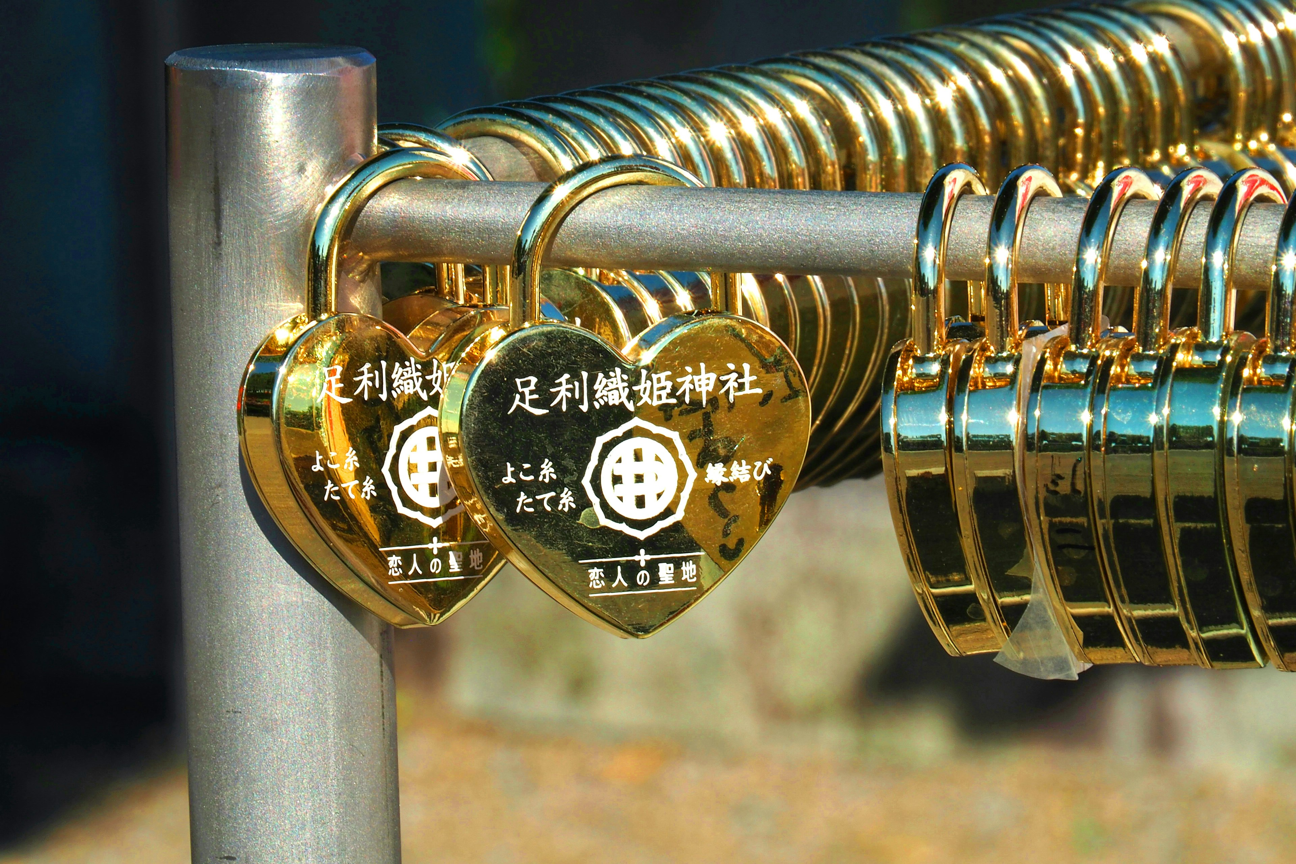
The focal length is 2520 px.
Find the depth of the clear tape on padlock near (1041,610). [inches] That's 15.7 inches.
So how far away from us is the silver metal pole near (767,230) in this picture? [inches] I'd say 15.4 inches.
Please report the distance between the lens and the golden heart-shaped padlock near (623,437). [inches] Roughly 16.0 inches.
